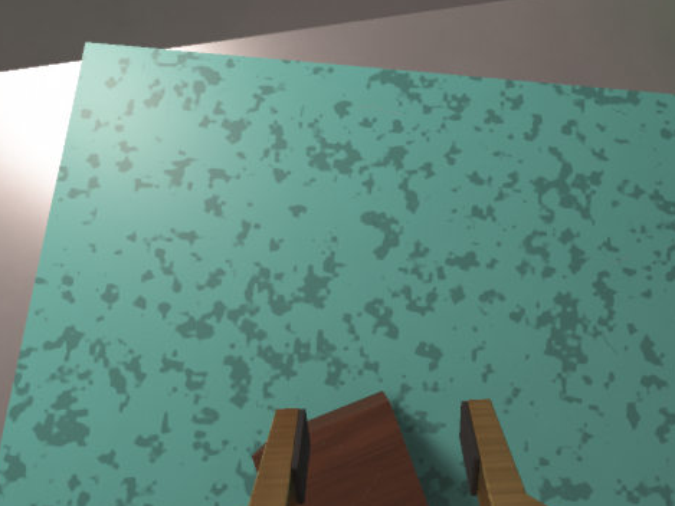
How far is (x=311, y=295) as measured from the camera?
26.9 centimetres

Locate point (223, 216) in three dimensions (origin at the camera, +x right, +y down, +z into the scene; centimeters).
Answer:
(-5.7, -1.9, 27.9)

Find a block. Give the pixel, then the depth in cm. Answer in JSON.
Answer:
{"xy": [359, 498], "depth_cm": 20.0}

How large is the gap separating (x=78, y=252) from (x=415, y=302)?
0.556 ft

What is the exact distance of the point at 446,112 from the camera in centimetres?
28.4

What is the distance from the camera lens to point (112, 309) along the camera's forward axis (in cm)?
27.2

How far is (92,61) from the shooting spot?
0.297 meters

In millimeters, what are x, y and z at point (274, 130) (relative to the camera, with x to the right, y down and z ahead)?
(-33, -66, 286)

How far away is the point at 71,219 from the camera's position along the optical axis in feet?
0.923

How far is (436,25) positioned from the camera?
11.61 inches

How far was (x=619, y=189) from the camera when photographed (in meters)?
0.273

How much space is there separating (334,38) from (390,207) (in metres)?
0.103

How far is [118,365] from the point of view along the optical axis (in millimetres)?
267
